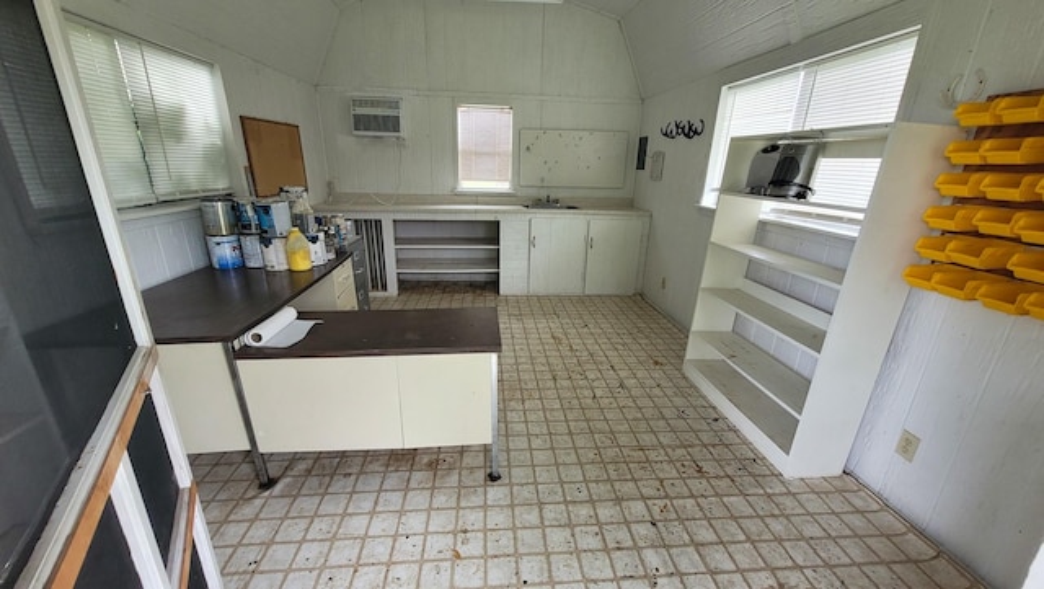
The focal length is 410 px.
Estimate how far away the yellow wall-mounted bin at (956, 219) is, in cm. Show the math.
Edges: (923, 220), (983, 206)
Physical size ≈ 23.2 cm
Apparent size = sqrt((983 - 923)^2 + (220 - 206)^2) = 62 px
Depth = focal length * physical size / apparent size = 410 * 23.2 / 62 = 153.4 cm
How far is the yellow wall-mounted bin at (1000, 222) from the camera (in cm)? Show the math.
Edges: (974, 217), (1014, 224)
Physical size ≈ 14.1 cm
Apparent size = sqrt((1014 - 974)^2 + (224 - 217)^2) = 41 px
Depth = focal length * physical size / apparent size = 410 * 14.1 / 41 = 141.0 cm
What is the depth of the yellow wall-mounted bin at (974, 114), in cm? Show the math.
Edges: (954, 117), (997, 114)
Physical size ≈ 15.1 cm
Apparent size = sqrt((997 - 954)^2 + (117 - 114)^2) = 43 px
Depth = focal length * physical size / apparent size = 410 * 15.1 / 43 = 144.0 cm
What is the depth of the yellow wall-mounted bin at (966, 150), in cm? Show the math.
Edges: (944, 152), (979, 152)
Physical size ≈ 13.1 cm
Apparent size = 979 - 944 = 35 px
Depth = focal length * physical size / apparent size = 410 * 13.1 / 35 = 153.5 cm
